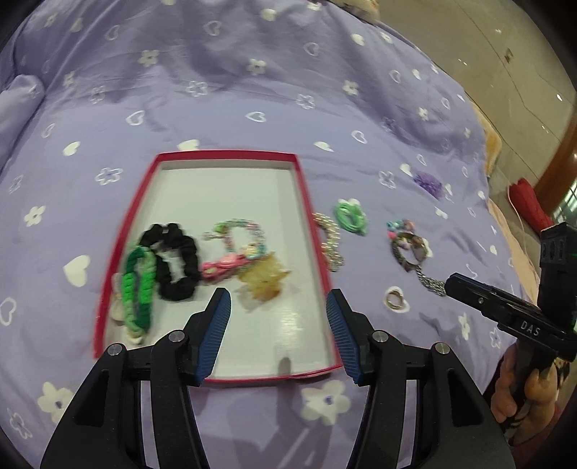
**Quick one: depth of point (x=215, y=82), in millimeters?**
about 370 mm

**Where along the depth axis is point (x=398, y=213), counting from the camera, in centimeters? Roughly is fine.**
about 34 cm

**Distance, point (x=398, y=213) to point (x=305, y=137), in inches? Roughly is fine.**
about 9 in

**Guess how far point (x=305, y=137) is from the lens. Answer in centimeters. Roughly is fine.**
about 39 cm

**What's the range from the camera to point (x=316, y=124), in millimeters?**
about 423 mm

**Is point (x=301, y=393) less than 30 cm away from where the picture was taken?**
yep

